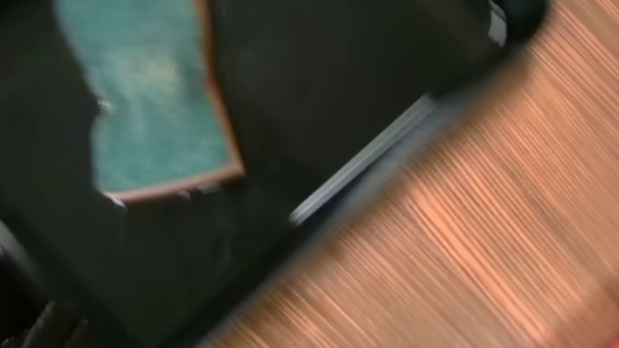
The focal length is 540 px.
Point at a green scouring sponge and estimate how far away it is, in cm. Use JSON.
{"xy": [133, 10], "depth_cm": 22.0}
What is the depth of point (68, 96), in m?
0.247
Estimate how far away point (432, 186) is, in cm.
26.7
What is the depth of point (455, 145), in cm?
27.0
